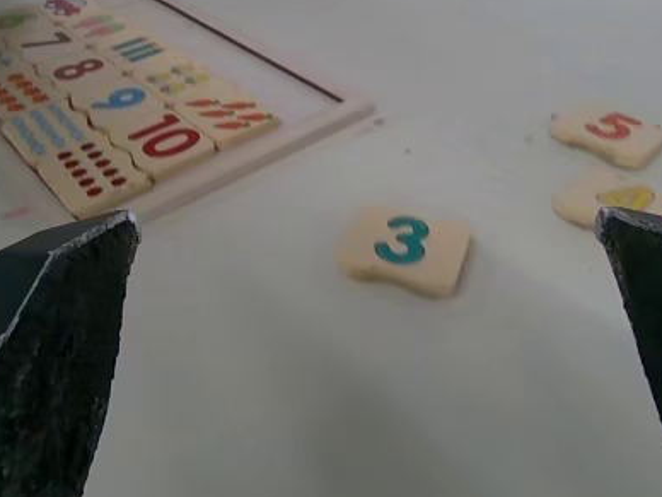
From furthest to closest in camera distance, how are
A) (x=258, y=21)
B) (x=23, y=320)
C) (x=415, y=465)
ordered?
(x=258, y=21), (x=415, y=465), (x=23, y=320)

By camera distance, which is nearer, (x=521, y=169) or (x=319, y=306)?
(x=319, y=306)

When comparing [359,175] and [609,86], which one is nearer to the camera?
[359,175]

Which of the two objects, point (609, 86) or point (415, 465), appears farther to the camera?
point (609, 86)

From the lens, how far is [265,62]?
0.957 ft

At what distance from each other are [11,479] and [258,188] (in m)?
0.169

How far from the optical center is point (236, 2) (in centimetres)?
34.2

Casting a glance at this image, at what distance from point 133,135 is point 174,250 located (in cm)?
6.1

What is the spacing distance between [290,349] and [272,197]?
0.065 m

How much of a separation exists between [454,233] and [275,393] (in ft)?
0.246

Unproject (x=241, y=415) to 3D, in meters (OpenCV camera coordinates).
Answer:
(-0.021, 0.039, 0.160)

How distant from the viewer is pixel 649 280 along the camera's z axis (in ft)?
0.294

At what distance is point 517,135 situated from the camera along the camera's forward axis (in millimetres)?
248

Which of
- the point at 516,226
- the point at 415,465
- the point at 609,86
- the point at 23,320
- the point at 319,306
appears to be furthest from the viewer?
the point at 609,86

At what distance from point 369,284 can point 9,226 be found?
0.117 m

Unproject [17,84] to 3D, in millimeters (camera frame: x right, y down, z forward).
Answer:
(-132, -69, 270)

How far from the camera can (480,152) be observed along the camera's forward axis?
0.788 feet

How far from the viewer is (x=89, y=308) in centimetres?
8.2

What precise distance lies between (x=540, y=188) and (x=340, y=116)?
0.079 m

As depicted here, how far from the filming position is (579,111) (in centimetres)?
25.7

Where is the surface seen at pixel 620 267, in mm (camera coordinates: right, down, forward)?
(41, 3, 96)

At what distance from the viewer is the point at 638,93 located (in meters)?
0.270

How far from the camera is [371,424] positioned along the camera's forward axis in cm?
15.9
